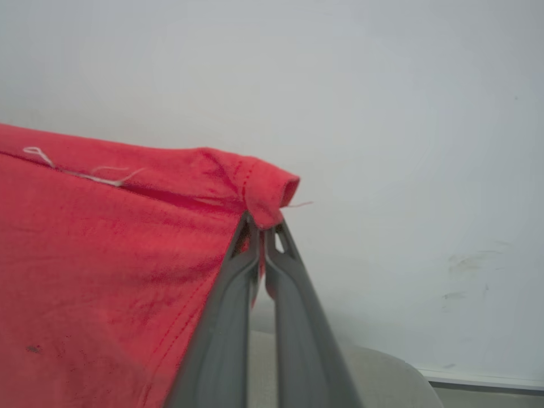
Question: Quick one: the point at <295, 96> nearer the lens than the point at <525, 276>?
Answer: yes

Question: distance camera the point at <324, 253>
Say it as you would aloud.
Answer: forty-nine centimetres

Question: Does the point at <317, 182> or the point at <466, 303> sit farther from the camera?
Answer: the point at <466, 303>

Question: Estimate the distance between the camera and the point at <453, 124>. Say it as you would aloud.
Answer: thirty-seven centimetres

Question: depth from camera for the point at <484, 143>
Say it as you would aloud.
Answer: thirty-eight centimetres

Question: Work out how far the point at <324, 253> is from the point at <466, 303>. Say it as you would aloud.
Answer: thirty-two centimetres

Question: How distant is the point at <317, 182> from the point at <484, 143>? Say it as you would aloud.
Answer: twenty-three centimetres

Question: From the point at <525, 276>, how far is the point at <453, 124>? Say it as you would aloud.
Answer: thirty-six centimetres

